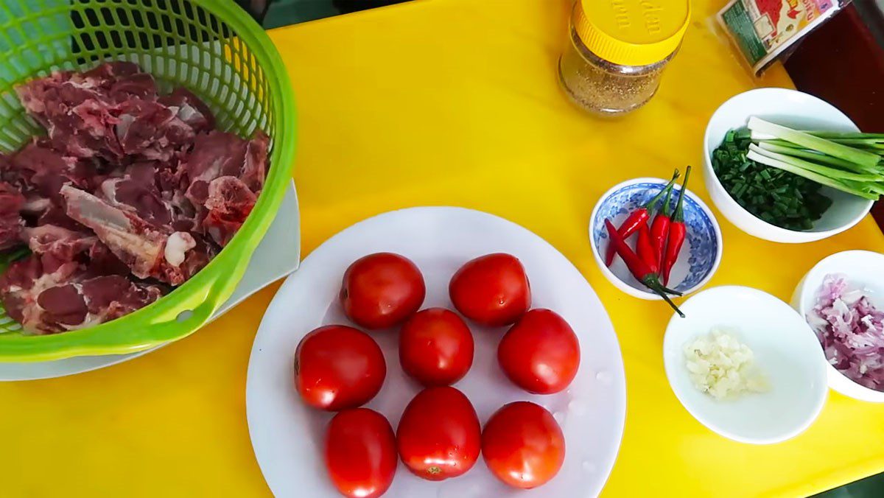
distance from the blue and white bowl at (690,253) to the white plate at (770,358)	8.7 centimetres
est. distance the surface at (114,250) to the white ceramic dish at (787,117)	45.3 centimetres
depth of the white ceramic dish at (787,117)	66.8 centimetres
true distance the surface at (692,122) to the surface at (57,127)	43.6 centimetres
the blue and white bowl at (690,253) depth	65.0 centimetres
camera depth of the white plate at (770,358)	61.4 centimetres
